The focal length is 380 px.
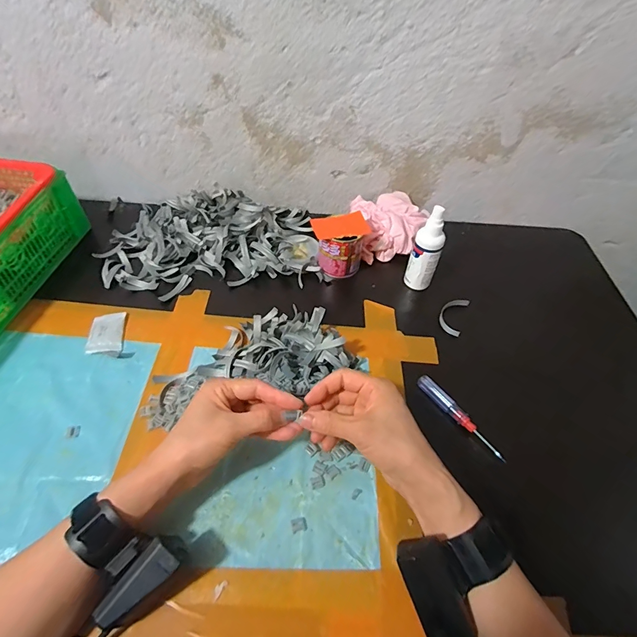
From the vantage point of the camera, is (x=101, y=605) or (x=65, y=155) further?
(x=65, y=155)

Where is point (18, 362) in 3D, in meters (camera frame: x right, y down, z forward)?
(-0.361, 0.053, 0.463)

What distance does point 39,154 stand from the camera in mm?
629

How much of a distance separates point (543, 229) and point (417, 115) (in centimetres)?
31.6

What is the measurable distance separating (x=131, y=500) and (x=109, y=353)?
0.728 feet

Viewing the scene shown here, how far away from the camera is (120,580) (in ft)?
0.961

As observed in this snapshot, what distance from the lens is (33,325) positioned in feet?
1.649

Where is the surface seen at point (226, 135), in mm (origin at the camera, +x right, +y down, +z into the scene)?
(-144, -288, 603)

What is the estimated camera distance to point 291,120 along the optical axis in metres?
0.582

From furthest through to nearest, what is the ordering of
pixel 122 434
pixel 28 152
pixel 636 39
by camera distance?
pixel 28 152
pixel 636 39
pixel 122 434

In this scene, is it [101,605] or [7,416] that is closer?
[101,605]

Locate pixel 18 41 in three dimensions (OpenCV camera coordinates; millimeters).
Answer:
(-408, -376, 521)

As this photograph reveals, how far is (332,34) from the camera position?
49.9 centimetres

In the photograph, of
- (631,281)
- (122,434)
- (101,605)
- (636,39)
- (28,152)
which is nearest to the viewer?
(101,605)

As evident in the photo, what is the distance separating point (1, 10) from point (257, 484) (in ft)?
2.204

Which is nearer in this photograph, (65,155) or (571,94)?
(571,94)

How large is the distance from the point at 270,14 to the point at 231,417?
494mm

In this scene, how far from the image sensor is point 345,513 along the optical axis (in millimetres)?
371

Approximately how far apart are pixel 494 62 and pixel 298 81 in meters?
0.264

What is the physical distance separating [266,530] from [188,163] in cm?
56.1

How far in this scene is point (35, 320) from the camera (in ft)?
1.666

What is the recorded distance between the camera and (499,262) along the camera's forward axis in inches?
24.82

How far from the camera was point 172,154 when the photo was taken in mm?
630
